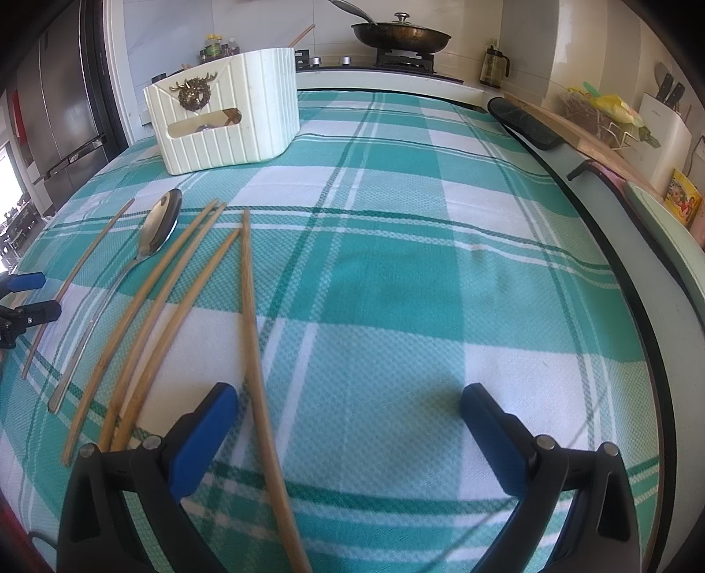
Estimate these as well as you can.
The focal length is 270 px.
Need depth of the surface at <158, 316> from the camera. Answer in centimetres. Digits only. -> 13.3
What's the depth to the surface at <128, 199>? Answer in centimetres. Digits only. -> 23.2
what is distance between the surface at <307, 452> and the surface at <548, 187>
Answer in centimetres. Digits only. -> 36.2
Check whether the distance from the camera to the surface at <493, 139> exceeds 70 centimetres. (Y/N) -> N
